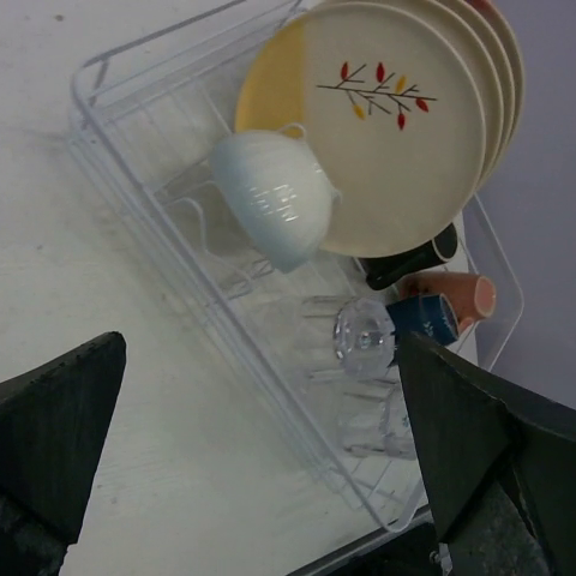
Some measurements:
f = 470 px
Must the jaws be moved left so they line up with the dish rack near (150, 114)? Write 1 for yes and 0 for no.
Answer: 1
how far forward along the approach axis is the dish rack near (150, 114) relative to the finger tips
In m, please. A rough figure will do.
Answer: 0.30 m
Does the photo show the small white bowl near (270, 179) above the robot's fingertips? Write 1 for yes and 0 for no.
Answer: 1
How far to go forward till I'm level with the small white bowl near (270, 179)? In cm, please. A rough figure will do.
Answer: 19 cm
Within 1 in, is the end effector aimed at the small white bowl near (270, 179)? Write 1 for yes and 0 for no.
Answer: 0
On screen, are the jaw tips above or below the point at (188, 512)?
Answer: above
